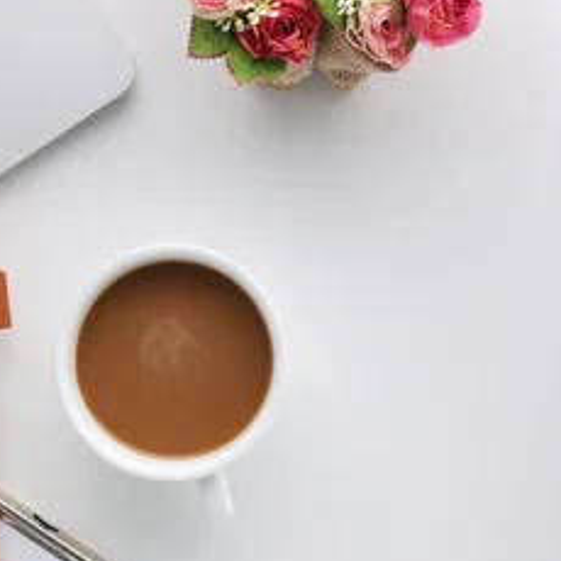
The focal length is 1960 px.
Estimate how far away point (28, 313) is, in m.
0.819
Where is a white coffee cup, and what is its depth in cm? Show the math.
Location: (150, 462)
Endpoints: (152, 247), (215, 508)
Span in pixels = sqrt((215 - 152)^2 + (508 - 247)^2) = 268 px
Actual span: about 10.6 cm
Depth = focal length * actual span / span in pixels = 1960 * 10.6 / 268 = 77.5 cm
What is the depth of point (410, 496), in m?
0.831
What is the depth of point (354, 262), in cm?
82.5
